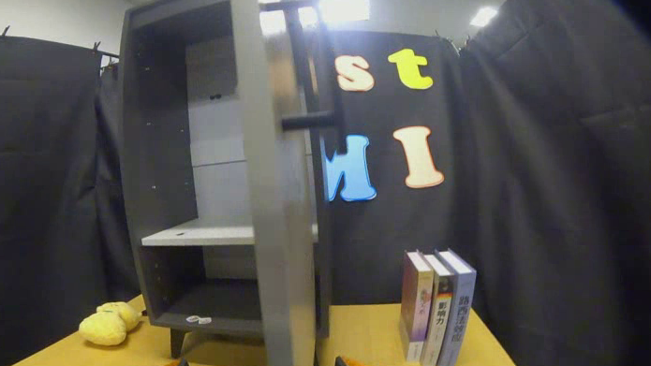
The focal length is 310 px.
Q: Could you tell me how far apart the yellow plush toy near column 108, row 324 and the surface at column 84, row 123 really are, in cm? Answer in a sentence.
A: The Euclidean distance from the yellow plush toy near column 108, row 324 to the surface at column 84, row 123 measures 104.4 centimetres.
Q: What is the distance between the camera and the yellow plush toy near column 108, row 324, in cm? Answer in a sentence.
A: The depth of the yellow plush toy near column 108, row 324 is 52.6 centimetres.
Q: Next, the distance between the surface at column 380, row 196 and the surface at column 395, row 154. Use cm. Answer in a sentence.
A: The distance of the surface at column 380, row 196 from the surface at column 395, row 154 is about 19.3 centimetres.
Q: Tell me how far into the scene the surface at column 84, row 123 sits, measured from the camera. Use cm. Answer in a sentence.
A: The depth at the surface at column 84, row 123 is 104.2 centimetres.
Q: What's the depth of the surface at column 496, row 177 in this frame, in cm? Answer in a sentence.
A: Measured from the camera, the surface at column 496, row 177 is 99.7 centimetres away.
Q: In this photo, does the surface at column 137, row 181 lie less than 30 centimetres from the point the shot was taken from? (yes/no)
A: No.
